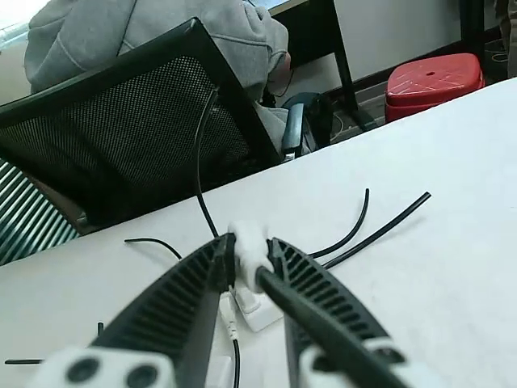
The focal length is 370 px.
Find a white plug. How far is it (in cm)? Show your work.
Position in the image: (246, 233)
Edges: (235, 259), (268, 254)
Span in the image = √((268 − 235)² + (259 − 254)²) = 33 px
True span ≈ 1.2 cm
Distance from the camera = focal length × true span / span in the image = 370 × 1.2 / 33 = 13.5 cm
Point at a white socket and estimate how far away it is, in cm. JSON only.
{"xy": [256, 312], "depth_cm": 28.7}
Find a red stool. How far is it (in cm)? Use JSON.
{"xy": [435, 79], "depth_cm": 98.9}
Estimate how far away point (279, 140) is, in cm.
71.6
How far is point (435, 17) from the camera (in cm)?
151.7
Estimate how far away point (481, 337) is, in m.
0.223
